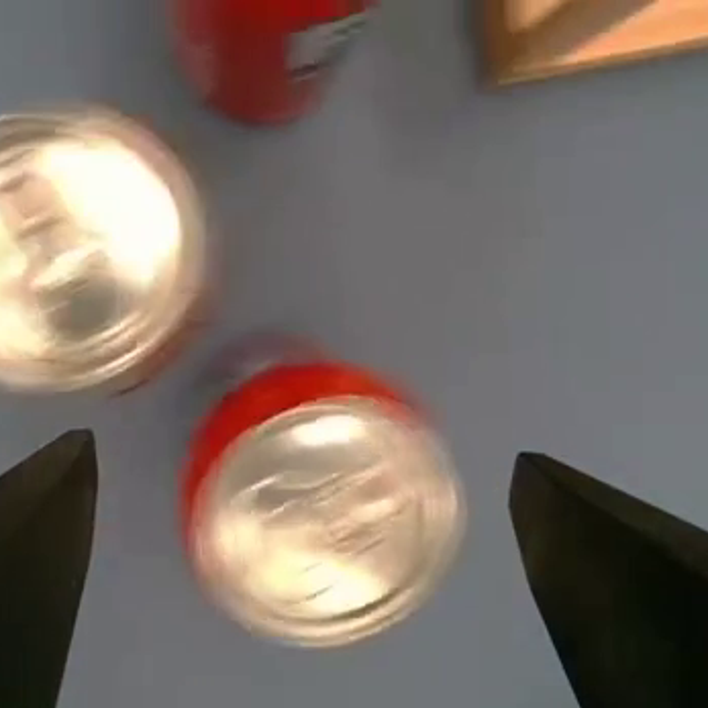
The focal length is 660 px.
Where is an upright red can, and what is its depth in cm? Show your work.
Pixel: (317, 500)
Opposite edges: (230, 392), (400, 619)
Size in the image = √((400 − 230)² + (619 − 392)²) = 284 px
Physical size ≈ 6.4 cm
Depth = focal length × physical size / size in the image = 660 × 6.4 / 284 = 14.9 cm
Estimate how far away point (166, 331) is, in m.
0.134
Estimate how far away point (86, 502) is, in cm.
9.1
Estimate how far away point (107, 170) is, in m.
0.128
